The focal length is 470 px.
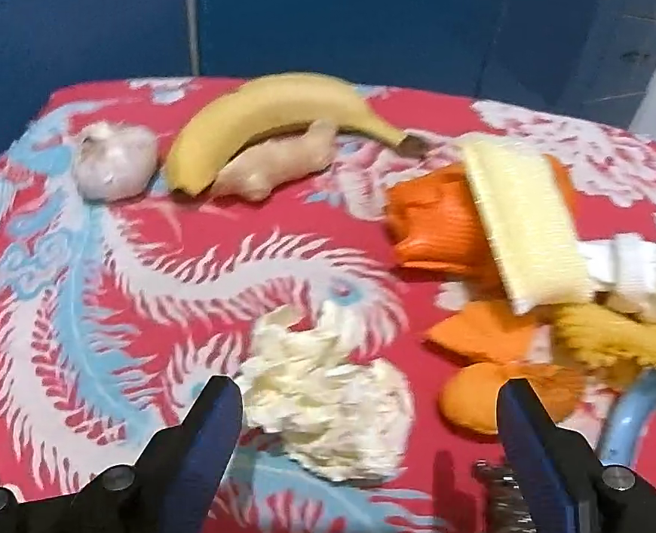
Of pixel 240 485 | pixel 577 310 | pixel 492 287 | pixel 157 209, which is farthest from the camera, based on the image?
pixel 157 209

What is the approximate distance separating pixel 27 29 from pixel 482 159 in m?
0.431

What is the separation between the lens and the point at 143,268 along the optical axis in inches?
8.94

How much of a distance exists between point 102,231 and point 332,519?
19.1 centimetres

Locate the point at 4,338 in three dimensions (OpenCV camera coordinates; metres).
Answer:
(-0.165, 0.036, 0.193)

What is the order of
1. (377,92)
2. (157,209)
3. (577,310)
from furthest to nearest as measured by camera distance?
1. (377,92)
2. (157,209)
3. (577,310)

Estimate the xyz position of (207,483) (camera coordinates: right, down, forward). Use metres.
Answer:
(-0.027, 0.048, 0.093)

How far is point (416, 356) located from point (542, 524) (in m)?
0.127

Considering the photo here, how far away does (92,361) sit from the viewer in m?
0.191

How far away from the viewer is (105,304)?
211 mm

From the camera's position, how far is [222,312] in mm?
213

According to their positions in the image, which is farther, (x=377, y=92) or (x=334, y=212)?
(x=377, y=92)

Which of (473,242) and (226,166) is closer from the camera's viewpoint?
(473,242)

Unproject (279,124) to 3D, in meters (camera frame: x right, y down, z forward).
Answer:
(-0.032, -0.091, 0.287)

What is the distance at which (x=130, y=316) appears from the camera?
0.208 m

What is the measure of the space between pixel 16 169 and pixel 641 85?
1.383 meters

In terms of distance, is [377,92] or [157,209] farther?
[377,92]

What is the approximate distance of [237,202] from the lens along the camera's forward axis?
0.853ft

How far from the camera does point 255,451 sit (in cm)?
17.2

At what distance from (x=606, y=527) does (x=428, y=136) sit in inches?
11.39

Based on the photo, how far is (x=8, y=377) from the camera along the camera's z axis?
0.181m

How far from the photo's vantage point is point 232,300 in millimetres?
218

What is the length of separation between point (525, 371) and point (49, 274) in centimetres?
24.0
